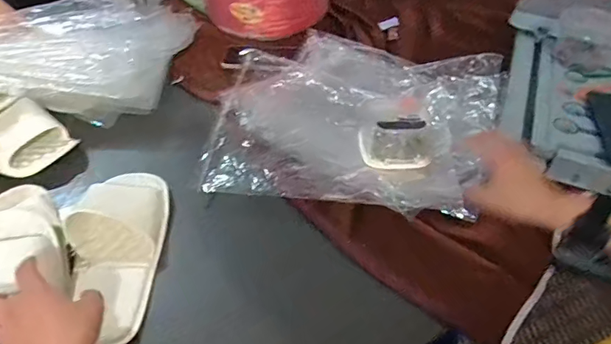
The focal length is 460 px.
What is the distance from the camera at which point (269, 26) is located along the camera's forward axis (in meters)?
1.027

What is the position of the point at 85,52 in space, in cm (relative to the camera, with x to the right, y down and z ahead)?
(-35.8, -19.4, 77.3)

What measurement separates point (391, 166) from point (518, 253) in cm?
22.5

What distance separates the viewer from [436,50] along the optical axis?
1105mm

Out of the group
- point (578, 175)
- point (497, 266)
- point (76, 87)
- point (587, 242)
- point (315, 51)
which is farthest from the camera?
point (315, 51)

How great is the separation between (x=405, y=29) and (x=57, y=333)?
40.01 inches

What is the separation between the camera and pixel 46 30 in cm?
79.5

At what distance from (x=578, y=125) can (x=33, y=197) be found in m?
0.842

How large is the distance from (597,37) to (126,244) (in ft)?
3.138

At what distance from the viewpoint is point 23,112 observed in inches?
30.15

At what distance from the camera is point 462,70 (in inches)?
31.96

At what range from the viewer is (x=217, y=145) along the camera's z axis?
72.7 cm

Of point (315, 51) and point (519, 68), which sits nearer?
point (519, 68)

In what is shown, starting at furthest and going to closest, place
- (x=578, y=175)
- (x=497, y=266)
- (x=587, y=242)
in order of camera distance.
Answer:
(x=578, y=175) > (x=497, y=266) > (x=587, y=242)

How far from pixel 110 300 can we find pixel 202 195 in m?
0.189

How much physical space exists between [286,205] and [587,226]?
1.218ft

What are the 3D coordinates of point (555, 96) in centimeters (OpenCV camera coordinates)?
(45.3, -13.6, 81.7)

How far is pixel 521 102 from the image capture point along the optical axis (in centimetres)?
77.7

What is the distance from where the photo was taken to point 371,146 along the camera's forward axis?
74.4 centimetres

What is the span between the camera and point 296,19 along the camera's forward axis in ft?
3.482

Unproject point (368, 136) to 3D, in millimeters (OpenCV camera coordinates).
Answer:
(104, -58, 761)

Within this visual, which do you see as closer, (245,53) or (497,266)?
(497,266)

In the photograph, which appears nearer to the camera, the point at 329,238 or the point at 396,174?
the point at 329,238
